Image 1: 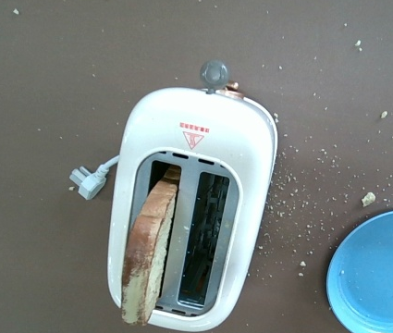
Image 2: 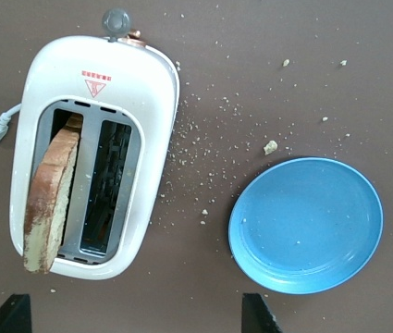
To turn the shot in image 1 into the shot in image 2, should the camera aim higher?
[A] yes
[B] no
B
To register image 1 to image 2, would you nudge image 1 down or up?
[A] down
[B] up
B
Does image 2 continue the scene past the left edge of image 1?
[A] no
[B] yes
A
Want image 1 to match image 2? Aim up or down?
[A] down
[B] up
A
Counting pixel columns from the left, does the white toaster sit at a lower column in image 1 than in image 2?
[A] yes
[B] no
B
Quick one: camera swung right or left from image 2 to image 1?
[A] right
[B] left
B
